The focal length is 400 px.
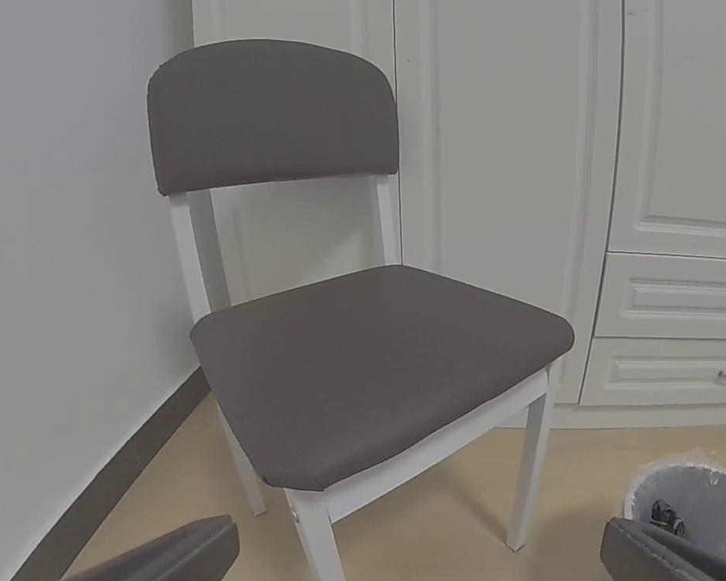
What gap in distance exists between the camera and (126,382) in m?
0.84

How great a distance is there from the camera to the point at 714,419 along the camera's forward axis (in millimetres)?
754

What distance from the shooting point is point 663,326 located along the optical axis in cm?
70.3

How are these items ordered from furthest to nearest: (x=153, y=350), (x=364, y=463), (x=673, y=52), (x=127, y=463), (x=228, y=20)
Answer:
(x=153, y=350) → (x=127, y=463) → (x=228, y=20) → (x=673, y=52) → (x=364, y=463)

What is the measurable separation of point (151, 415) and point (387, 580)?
2.208 ft

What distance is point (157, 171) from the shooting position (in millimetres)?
498

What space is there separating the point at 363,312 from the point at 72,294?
0.61 metres

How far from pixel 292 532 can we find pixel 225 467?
0.843ft

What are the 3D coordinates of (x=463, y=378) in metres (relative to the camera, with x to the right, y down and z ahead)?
(0.090, 0.079, 0.352)

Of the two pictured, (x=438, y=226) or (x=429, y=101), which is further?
(x=438, y=226)

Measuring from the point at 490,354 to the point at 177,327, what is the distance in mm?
904

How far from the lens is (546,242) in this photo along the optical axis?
2.342 ft

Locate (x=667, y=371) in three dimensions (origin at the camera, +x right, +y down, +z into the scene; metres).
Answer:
(0.679, 0.172, 0.739)

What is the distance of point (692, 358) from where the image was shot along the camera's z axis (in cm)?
71.4

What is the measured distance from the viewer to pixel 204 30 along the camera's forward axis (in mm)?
711

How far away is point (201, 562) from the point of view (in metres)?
0.07

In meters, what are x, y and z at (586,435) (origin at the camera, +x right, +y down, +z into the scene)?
(0.525, 0.340, 0.829)

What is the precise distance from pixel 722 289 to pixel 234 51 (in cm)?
97.7

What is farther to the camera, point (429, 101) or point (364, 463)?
point (429, 101)

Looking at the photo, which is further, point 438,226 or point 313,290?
point 438,226

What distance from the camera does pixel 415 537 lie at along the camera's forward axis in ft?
2.11

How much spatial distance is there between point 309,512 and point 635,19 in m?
0.86

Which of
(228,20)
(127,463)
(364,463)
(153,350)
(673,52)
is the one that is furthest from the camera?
(153,350)
